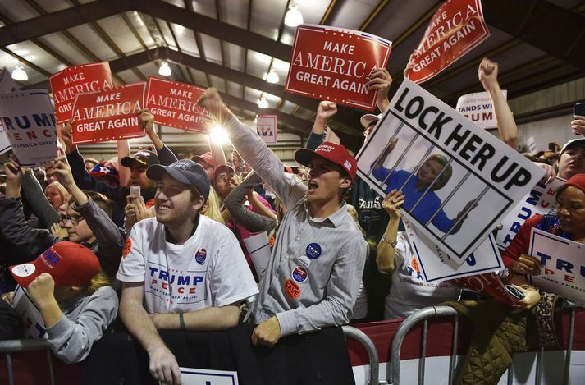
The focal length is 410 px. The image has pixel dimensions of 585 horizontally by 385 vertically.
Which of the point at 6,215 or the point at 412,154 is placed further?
the point at 6,215

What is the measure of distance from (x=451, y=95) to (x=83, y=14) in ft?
35.6

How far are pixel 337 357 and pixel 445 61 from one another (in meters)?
2.49

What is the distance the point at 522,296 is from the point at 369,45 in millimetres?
2015

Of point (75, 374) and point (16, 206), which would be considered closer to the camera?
point (75, 374)

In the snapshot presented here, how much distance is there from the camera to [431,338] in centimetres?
230

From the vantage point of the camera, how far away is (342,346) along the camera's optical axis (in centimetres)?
201

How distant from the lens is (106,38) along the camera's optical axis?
46.0 feet

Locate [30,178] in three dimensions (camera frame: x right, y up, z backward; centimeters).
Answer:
(-224, 12, -347)

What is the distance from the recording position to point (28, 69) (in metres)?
14.8

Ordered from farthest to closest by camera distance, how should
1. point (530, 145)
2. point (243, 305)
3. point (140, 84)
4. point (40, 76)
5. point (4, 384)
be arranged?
point (40, 76) > point (530, 145) > point (140, 84) > point (243, 305) > point (4, 384)

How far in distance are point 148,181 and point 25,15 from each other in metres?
10.2

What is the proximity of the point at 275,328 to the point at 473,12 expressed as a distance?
2.76 metres

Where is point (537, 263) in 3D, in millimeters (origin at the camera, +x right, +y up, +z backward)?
(1393, -407, -2309)

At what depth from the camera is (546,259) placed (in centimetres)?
228

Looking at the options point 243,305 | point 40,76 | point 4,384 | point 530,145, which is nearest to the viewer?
point 4,384

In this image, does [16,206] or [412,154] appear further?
[16,206]

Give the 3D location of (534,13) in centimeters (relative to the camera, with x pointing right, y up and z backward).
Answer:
(384, 284, -642)

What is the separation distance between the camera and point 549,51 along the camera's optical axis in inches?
259

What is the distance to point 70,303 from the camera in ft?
6.88

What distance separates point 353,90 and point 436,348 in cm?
189

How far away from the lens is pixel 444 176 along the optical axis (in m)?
2.16

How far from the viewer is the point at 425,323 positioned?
223cm
